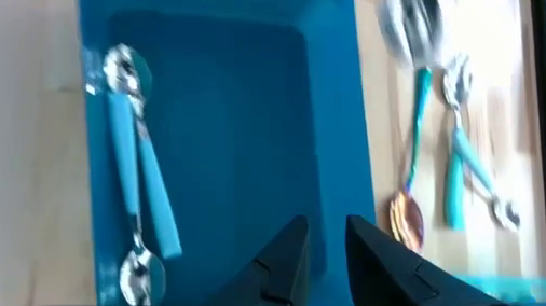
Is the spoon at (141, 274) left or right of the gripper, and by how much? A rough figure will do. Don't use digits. one hundred twenty-three millimetres to the left
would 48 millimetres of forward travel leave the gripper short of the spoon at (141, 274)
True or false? true
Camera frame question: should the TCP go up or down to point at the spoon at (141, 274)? down
